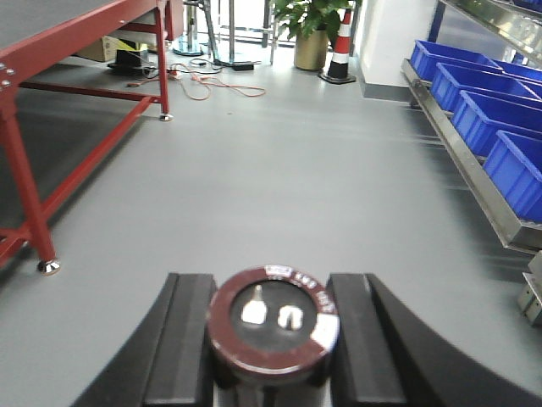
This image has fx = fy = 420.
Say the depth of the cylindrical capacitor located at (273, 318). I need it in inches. Approximately 3.9 inches.
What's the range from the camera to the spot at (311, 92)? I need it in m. Close to 3.097 meters.
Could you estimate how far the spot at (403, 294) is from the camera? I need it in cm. Close to 154.8 centimeters.
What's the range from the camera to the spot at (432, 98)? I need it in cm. Its depth is about 221.7 centimeters.
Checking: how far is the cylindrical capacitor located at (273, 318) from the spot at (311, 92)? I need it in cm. It comes to 310.2 centimeters.
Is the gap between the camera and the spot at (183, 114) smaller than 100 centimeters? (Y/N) N
